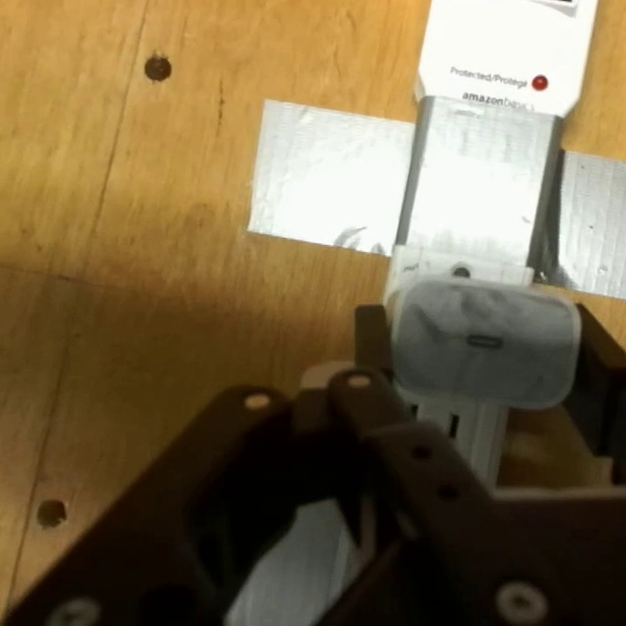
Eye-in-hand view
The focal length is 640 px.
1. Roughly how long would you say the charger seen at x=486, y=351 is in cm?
~4.5 cm
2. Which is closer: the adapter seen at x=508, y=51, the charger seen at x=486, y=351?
the charger
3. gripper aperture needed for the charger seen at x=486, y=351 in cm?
~2.9 cm
